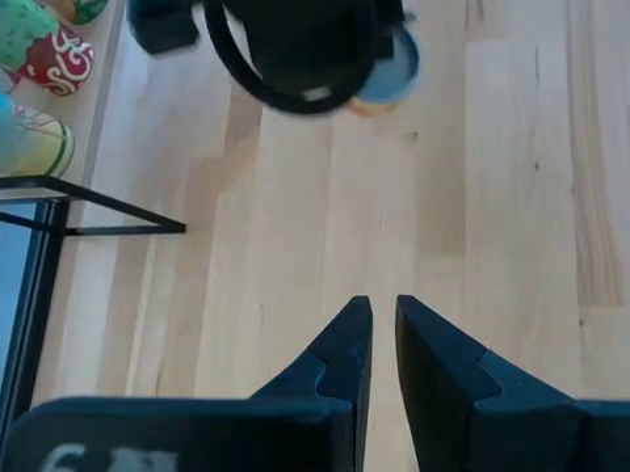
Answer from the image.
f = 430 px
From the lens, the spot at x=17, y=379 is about 0.546 m away.
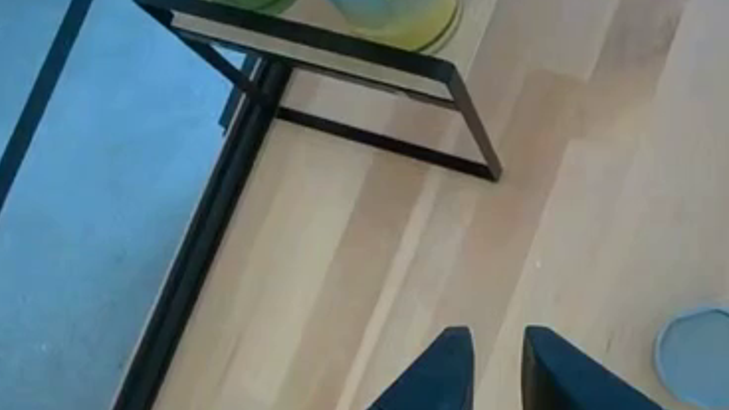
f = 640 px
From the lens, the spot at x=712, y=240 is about 0.414 m away.
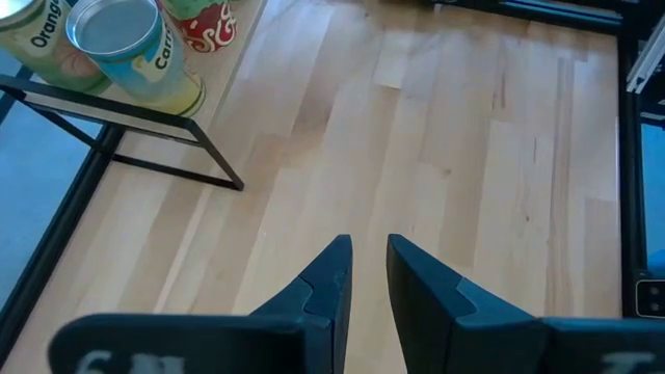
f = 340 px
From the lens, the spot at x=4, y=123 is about 1.446 m away.
